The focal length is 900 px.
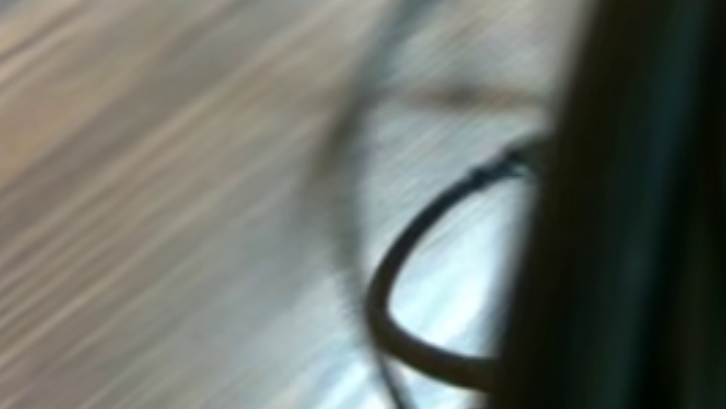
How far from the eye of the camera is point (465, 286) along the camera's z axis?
0.879 feet

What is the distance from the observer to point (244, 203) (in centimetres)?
25.1

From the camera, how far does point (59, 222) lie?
24.5cm

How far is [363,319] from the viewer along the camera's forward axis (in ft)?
0.872

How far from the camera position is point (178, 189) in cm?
24.7

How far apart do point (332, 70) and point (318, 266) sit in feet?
0.180

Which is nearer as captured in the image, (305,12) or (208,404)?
(305,12)

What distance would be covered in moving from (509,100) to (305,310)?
8.2cm

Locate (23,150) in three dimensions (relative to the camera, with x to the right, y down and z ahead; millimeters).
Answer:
(-80, -14, 238)

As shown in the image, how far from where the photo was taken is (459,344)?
10.76 inches

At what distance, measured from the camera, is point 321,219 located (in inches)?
10.05

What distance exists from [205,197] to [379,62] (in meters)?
0.057

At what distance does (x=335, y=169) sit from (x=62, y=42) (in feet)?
0.239

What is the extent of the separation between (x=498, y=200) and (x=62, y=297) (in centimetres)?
11.7

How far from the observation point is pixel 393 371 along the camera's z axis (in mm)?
272

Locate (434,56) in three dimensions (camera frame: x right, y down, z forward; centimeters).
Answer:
(2.0, -4.1, 24.7)

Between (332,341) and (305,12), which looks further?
(332,341)

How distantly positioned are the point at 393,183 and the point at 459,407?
75 millimetres

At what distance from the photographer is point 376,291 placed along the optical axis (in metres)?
0.264

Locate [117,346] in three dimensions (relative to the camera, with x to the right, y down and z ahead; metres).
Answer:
(-0.062, 0.037, 0.256)
